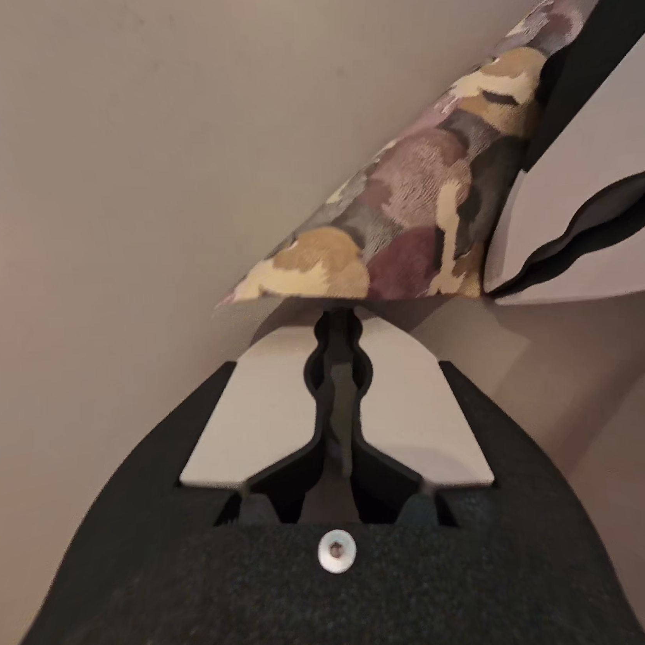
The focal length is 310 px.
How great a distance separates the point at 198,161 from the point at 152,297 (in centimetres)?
6.9

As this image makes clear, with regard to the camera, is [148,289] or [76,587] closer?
[76,587]

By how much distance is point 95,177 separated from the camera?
0.514 feet

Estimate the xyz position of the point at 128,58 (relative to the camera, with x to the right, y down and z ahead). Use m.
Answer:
(-0.093, -0.128, 0.164)

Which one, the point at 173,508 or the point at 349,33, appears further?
the point at 349,33

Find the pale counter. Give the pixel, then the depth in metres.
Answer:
[111, 143], 0.159 metres

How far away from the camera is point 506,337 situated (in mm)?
147

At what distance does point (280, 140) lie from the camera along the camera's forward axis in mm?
159

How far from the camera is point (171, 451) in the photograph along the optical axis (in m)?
0.070

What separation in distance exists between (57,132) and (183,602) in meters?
0.201

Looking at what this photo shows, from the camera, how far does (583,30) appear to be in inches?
3.21

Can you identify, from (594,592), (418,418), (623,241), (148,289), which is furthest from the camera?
(148,289)

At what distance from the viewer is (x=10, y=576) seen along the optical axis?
135mm

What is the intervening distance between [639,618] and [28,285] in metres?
0.319

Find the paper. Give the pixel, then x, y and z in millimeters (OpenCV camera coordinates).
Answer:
(405, 212), at (29, -37, 105)

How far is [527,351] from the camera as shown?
0.479 ft

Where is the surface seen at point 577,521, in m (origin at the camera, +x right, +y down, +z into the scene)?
(0.047, 0.036, 0.052)

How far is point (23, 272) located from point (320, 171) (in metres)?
0.144

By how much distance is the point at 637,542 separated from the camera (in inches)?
5.27
